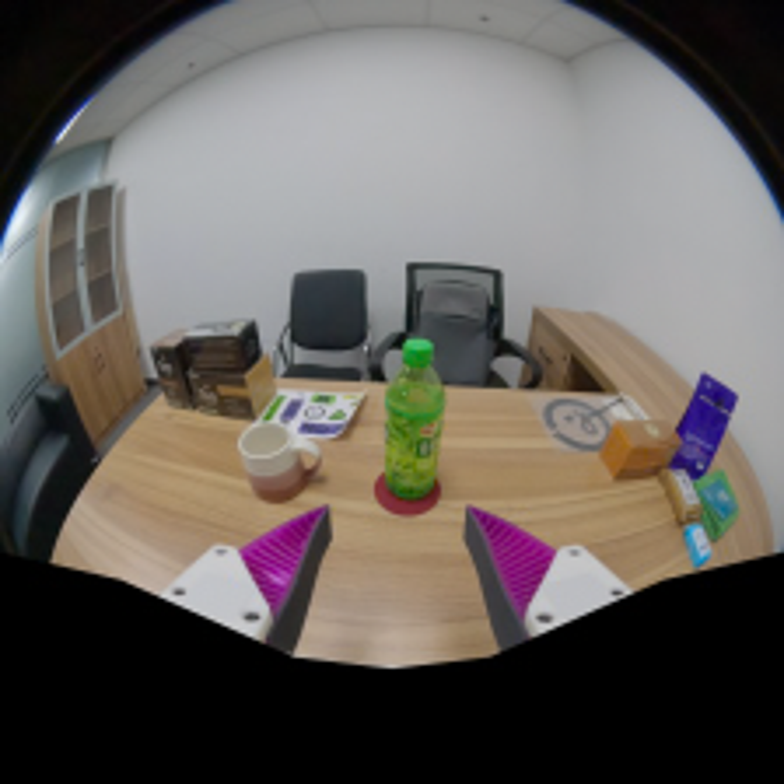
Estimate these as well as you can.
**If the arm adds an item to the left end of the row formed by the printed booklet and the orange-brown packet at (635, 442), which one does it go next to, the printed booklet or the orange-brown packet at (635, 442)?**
The printed booklet

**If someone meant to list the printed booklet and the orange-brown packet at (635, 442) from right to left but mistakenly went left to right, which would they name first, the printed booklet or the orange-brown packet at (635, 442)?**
The printed booklet

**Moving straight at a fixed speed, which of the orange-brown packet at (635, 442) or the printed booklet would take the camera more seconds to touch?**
The printed booklet

